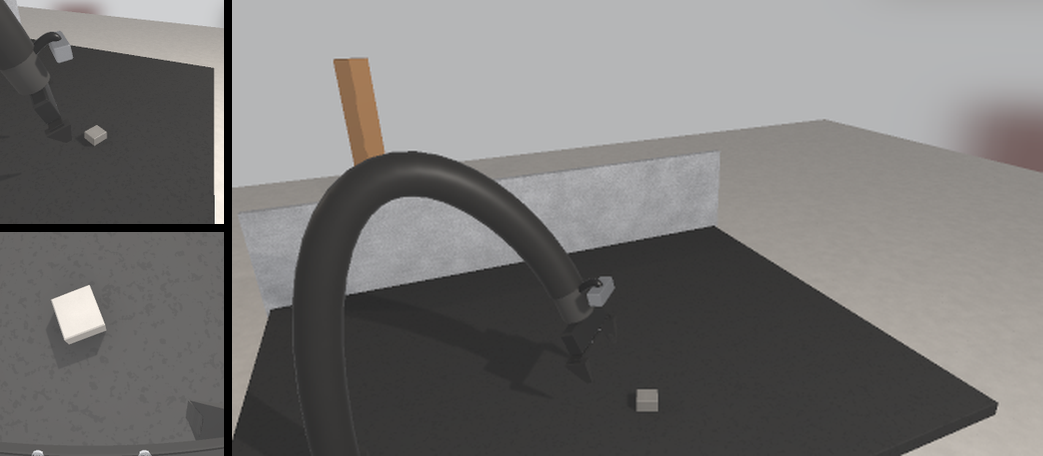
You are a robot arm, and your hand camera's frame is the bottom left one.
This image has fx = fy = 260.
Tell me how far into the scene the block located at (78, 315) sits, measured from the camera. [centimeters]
~21.2 centimeters.
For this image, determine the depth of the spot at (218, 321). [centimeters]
~22.9 centimeters.
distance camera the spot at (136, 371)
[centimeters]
~22.4 centimeters.
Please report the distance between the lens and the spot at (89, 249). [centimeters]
~24.6 centimeters.
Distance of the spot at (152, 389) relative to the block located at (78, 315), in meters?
~0.090 meters.
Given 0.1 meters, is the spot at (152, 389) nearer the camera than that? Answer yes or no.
No.
